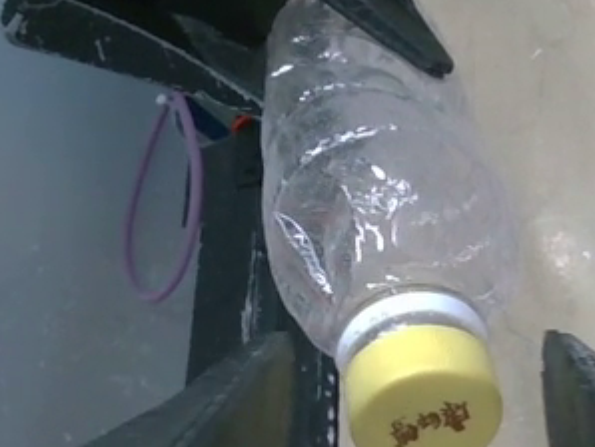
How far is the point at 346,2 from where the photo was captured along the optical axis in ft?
0.79

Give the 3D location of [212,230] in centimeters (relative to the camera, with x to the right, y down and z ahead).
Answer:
(-5.7, 0.5, 56.8)

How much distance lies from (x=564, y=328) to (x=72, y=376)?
1.171ft

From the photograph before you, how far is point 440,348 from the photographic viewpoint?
14.1cm

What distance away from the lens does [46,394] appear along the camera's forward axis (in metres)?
0.59

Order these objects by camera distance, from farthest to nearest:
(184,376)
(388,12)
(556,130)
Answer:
1. (184,376)
2. (556,130)
3. (388,12)

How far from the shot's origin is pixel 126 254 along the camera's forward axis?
609 mm

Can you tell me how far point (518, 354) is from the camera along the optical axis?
0.41 metres

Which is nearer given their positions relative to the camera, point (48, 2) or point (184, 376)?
point (48, 2)

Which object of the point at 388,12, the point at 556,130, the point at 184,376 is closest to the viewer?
the point at 388,12

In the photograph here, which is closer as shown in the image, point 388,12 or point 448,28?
point 388,12

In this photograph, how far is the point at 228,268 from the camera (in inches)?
21.43

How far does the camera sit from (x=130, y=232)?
0.62 metres

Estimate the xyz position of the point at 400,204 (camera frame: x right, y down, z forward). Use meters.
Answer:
(0.022, -0.004, 0.167)

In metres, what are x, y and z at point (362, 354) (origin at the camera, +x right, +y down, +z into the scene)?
(0.013, 0.025, 0.149)

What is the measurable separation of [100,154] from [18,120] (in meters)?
0.14

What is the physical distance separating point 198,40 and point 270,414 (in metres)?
0.18

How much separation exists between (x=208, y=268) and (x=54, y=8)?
31.9 cm

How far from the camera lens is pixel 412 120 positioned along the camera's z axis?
0.19 m

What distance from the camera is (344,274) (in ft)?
0.56

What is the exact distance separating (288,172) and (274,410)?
0.263 feet

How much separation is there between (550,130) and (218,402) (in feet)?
1.27

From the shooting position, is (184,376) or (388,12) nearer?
(388,12)
